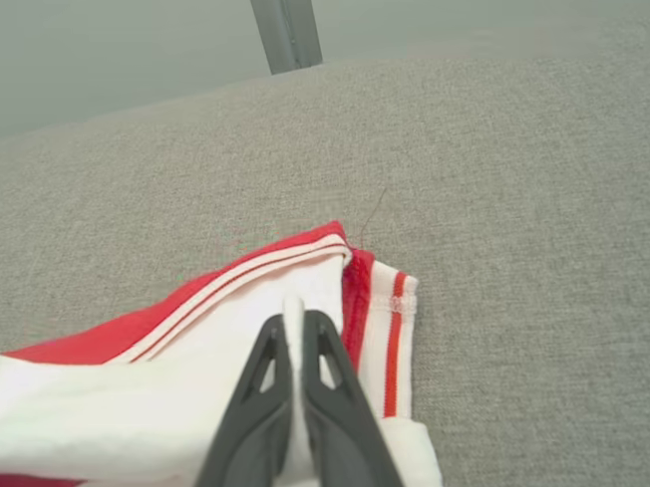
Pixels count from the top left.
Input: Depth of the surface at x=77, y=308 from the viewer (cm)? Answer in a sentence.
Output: In camera coordinates, the surface at x=77, y=308 has a depth of 21.5 centimetres.
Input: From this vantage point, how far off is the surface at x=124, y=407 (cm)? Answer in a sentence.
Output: By my estimate, the surface at x=124, y=407 is 12.4 centimetres from the camera.
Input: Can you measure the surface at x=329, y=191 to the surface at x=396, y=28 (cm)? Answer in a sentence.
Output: The 3D distance between the surface at x=329, y=191 and the surface at x=396, y=28 comes to 50.8 centimetres.
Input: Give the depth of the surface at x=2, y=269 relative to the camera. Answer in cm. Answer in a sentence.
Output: Measured from the camera, the surface at x=2, y=269 is 25.0 centimetres away.
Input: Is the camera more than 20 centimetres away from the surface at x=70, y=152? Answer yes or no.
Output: yes
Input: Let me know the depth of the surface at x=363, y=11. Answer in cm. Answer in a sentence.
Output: The camera is separated from the surface at x=363, y=11 by 65.9 centimetres.
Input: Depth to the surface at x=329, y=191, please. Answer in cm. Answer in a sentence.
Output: The image puts the surface at x=329, y=191 at a depth of 24.1 centimetres.
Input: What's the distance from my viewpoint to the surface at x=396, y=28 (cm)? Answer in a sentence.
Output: The surface at x=396, y=28 has a depth from the camera of 67.3 centimetres.
